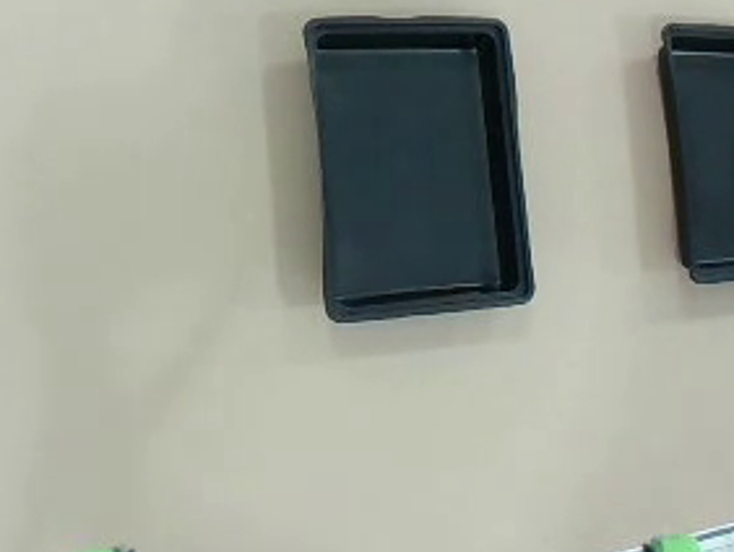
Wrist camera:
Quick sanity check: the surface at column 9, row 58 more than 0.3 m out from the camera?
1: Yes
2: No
1
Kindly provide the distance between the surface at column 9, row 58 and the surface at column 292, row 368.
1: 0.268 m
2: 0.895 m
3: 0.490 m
1
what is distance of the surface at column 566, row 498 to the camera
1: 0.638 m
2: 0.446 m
1
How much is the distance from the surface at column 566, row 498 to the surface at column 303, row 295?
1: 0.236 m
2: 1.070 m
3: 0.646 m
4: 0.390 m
1
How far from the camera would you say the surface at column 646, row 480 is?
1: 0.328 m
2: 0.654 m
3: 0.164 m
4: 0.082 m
2
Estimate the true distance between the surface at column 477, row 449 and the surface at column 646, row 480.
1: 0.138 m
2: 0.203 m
1
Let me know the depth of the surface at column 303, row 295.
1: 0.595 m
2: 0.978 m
1
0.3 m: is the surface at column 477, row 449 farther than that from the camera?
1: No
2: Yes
2
